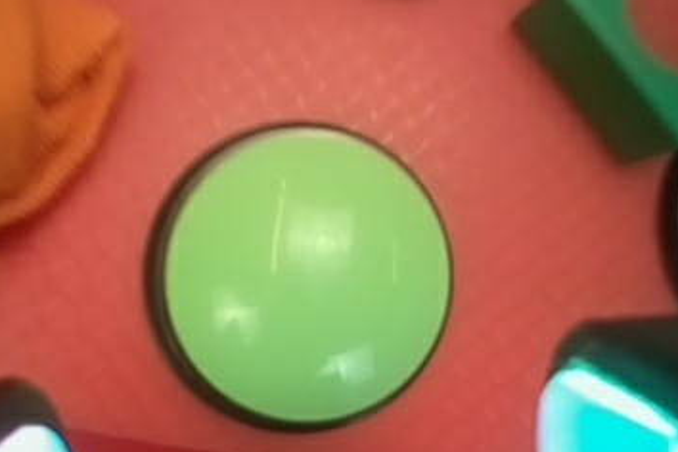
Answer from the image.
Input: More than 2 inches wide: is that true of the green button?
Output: yep
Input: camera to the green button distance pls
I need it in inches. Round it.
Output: It's roughly 6 inches from the lens.
